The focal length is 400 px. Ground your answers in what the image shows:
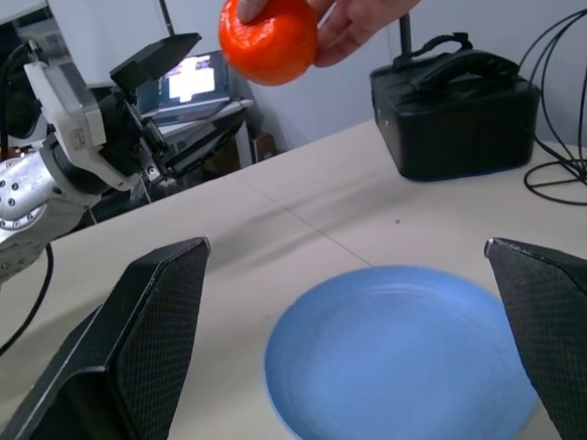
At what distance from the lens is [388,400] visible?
29.0 cm

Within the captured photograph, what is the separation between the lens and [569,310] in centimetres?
7.1

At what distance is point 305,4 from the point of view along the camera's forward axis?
259 mm

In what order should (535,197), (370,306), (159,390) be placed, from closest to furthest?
(159,390), (370,306), (535,197)

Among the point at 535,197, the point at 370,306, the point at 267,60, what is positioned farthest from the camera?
the point at 535,197

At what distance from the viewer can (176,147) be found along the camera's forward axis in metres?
0.30

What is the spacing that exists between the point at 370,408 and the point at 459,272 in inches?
7.59

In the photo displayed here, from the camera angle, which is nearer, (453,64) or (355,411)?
(355,411)

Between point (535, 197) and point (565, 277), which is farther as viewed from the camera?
point (535, 197)

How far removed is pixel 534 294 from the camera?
0.08 meters

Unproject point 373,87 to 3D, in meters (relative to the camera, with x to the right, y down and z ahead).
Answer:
(0.148, -0.247, 0.740)

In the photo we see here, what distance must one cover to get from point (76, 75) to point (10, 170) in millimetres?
90

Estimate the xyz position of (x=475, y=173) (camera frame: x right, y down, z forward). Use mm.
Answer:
(259, -66, 564)

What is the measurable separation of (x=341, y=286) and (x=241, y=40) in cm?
22.5

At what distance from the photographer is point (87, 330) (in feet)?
0.21

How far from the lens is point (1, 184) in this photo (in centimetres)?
27.9

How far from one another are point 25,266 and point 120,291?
11.95 inches

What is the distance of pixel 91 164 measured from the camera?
0.895 ft

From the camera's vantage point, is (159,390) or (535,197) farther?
(535,197)

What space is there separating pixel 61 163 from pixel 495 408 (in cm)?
33.8

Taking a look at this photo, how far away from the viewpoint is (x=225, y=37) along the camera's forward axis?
26.1 centimetres

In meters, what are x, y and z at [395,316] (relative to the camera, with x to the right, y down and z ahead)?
(0.089, 0.085, 0.348)
